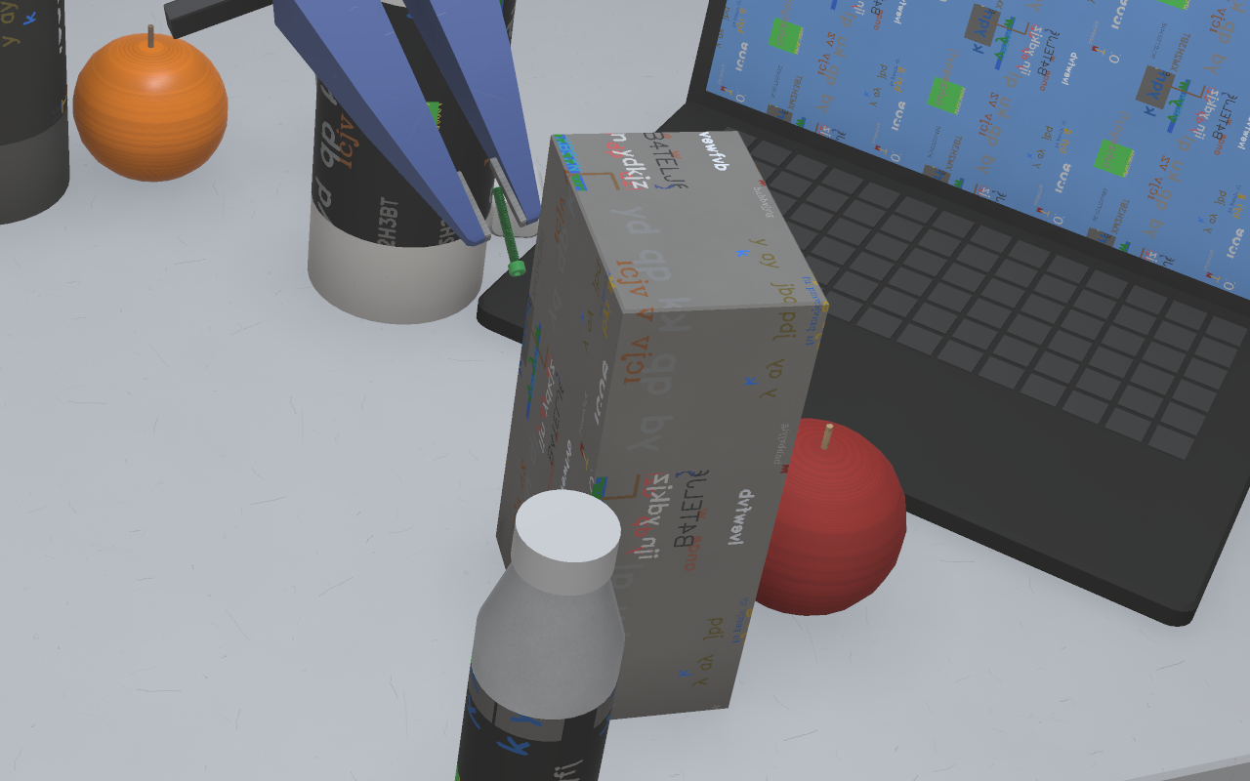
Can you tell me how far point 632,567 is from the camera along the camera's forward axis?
2.203ft

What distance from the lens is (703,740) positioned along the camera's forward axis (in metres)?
0.718

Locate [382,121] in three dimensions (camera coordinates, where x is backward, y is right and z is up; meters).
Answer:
(-0.585, -0.068, 0.076)

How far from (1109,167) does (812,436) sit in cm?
27.7

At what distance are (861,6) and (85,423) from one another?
407 millimetres

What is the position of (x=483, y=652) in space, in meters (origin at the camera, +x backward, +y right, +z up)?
(-0.602, -0.041, -0.076)

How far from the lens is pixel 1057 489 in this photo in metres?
0.832

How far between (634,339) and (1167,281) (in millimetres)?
429

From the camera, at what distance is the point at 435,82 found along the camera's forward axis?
0.803 meters

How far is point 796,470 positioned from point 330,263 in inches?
9.49

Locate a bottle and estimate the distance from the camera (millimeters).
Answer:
(546,648), 591 millimeters

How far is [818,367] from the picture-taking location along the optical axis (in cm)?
87.3

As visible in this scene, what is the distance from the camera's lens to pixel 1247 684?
77.7 centimetres

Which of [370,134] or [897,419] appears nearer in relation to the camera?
[370,134]

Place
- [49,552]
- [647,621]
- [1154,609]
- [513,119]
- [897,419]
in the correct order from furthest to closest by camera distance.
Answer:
1. [897,419]
2. [1154,609]
3. [49,552]
4. [647,621]
5. [513,119]

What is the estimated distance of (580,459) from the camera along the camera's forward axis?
2.152ft

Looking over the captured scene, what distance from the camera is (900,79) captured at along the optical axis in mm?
973

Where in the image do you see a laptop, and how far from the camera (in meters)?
(1014, 261), 0.956 meters

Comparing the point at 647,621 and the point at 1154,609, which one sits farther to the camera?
the point at 1154,609
